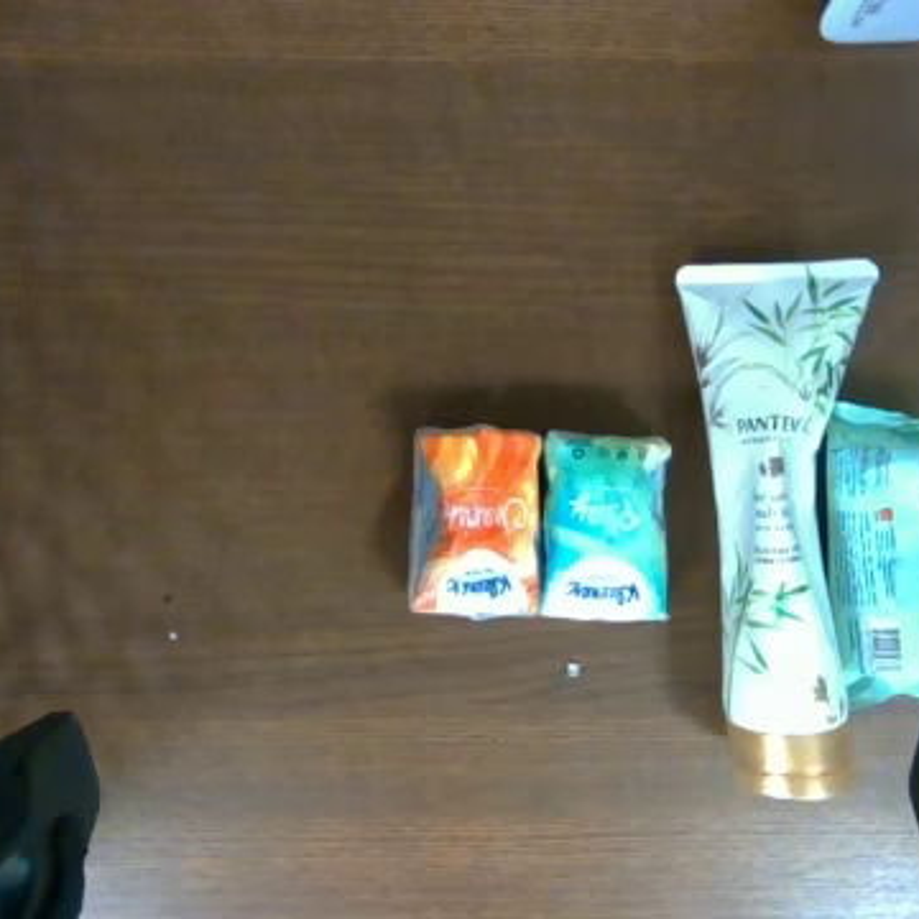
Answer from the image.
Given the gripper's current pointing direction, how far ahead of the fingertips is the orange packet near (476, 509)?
21.5 cm along the approach axis.
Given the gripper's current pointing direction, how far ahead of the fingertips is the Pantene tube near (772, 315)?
24.3 cm along the approach axis.
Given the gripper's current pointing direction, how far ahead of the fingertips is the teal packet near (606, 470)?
21.9 cm along the approach axis.
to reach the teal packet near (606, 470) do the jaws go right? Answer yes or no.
yes
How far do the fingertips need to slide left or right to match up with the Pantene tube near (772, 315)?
Best guess: 10.1 cm right.
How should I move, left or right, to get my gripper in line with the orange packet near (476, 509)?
Going by the photo, left.
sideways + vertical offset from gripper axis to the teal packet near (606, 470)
The alignment correction needed for the teal packet near (606, 470) in the gripper's own frame is 3.7 cm right and 7.4 cm down.
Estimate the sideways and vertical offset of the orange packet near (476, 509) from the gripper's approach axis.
The gripper should go 1.4 cm left and 8.9 cm down.
